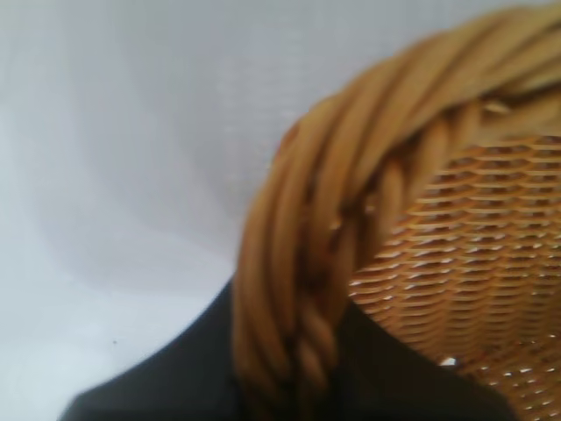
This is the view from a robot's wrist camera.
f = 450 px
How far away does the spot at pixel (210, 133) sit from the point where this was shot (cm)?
20.8 centimeters.
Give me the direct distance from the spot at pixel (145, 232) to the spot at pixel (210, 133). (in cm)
5.7 centimeters.
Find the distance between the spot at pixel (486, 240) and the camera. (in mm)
183 millimeters.
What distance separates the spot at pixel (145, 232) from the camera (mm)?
216 millimeters.
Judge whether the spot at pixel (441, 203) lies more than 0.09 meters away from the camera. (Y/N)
Y.
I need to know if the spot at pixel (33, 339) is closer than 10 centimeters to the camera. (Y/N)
N.
